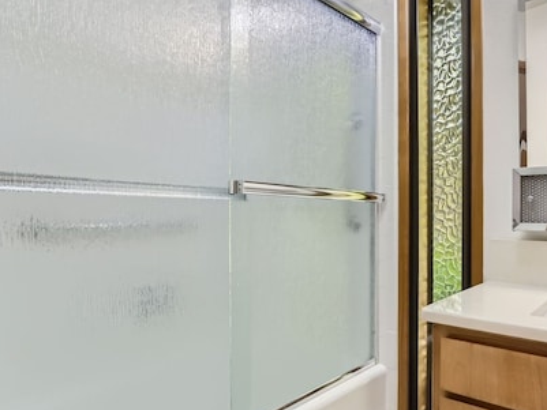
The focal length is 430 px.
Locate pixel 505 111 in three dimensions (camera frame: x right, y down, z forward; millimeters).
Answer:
(793, -323, 1370)

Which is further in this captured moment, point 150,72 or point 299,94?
point 299,94

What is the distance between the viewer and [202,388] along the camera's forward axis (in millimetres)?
1254

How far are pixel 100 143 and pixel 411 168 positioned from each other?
43.4 inches

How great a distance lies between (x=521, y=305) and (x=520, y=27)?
3.01ft

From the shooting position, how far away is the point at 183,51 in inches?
47.8

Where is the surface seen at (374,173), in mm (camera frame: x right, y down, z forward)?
(423, -130, 1738)

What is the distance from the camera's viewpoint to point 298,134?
1492 millimetres

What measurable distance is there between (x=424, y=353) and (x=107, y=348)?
1.17 metres

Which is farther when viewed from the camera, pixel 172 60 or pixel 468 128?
pixel 468 128

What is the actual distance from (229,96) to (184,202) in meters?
0.34

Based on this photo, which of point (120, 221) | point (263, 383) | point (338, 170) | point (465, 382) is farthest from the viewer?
point (338, 170)

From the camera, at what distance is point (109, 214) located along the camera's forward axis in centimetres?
110

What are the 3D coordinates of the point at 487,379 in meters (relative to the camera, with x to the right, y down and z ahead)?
(0.49, 0.40, 0.91)

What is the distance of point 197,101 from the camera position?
124cm

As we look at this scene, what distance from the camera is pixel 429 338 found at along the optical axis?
1648 mm

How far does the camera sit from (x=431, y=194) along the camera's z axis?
1.64m

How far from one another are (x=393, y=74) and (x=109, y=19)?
41.9 inches

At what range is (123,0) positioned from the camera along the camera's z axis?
1.12 metres

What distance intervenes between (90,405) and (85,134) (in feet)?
2.10

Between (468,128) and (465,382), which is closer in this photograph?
(465,382)

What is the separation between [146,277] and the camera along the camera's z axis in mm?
1163

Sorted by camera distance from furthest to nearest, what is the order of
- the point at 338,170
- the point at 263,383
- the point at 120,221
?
the point at 338,170 → the point at 263,383 → the point at 120,221
